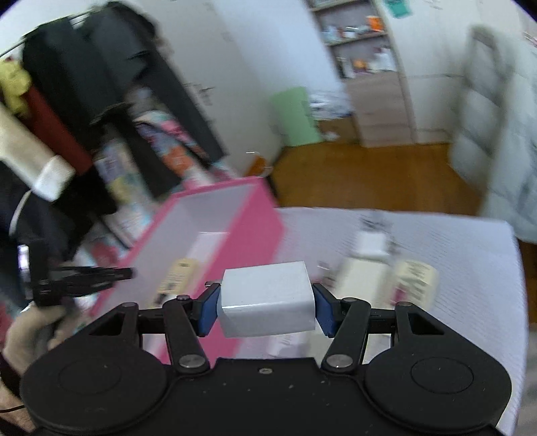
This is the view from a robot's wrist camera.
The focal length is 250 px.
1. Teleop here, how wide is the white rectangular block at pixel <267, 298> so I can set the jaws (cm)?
~4.8 cm.
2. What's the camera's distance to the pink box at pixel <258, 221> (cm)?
~35.5 cm.
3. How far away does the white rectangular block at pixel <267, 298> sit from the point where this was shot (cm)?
~12.2 cm.
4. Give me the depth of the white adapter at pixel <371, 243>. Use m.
~0.296 m.
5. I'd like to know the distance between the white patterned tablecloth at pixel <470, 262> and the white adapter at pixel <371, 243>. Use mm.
~136 mm.
